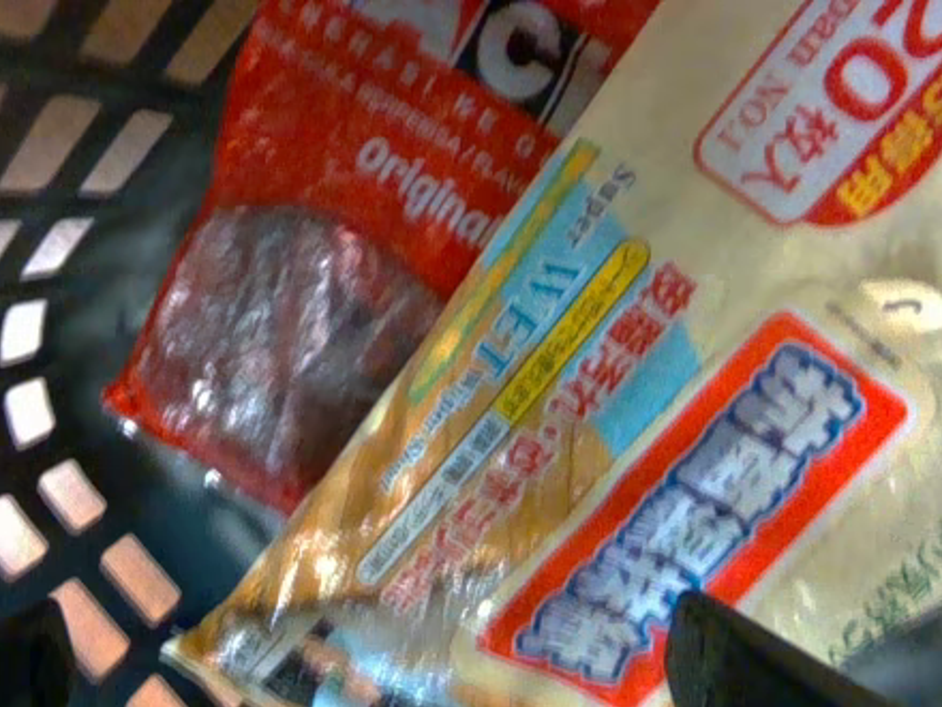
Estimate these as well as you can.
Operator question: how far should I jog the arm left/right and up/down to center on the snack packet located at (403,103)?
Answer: right by 0.6 cm, up by 6.3 cm
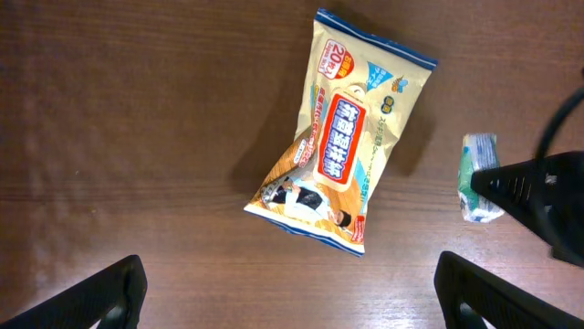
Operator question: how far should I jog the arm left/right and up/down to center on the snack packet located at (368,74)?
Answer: right by 7.7 cm, up by 2.2 cm
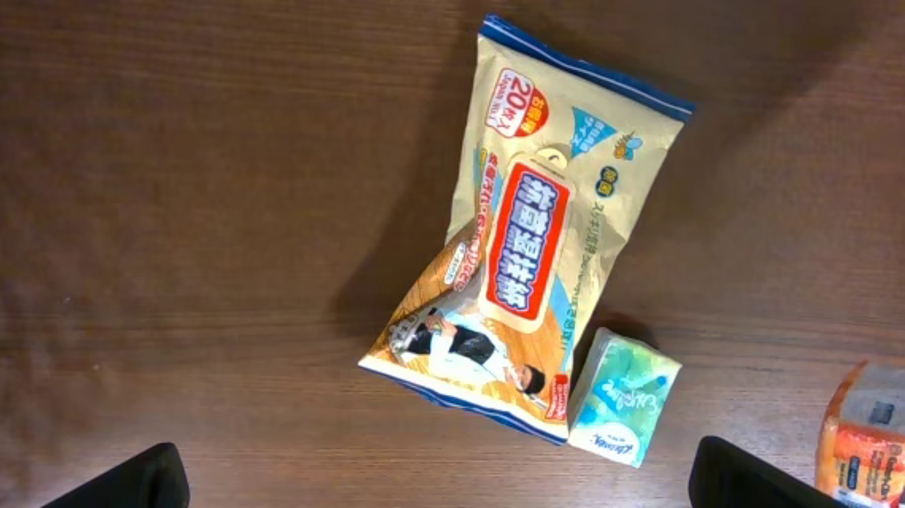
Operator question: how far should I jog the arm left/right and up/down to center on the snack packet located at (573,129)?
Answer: right by 7.7 cm, up by 2.3 cm
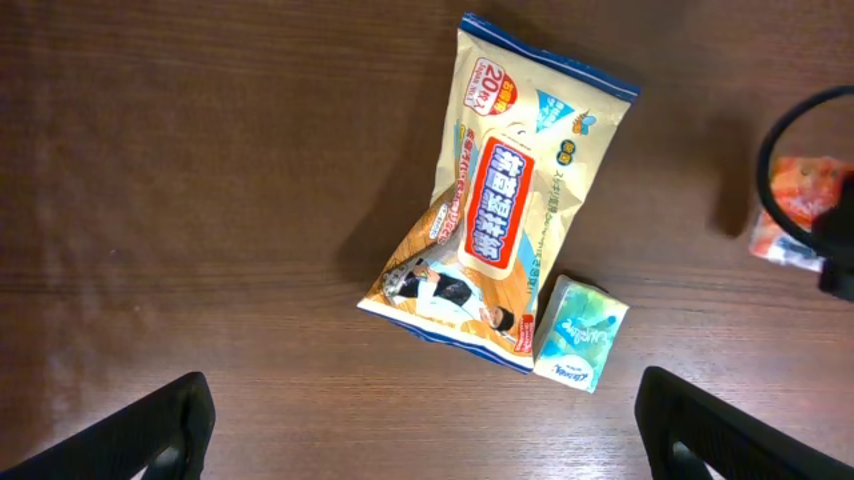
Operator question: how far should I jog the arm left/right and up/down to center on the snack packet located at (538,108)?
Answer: right by 7.7 cm, up by 2.2 cm
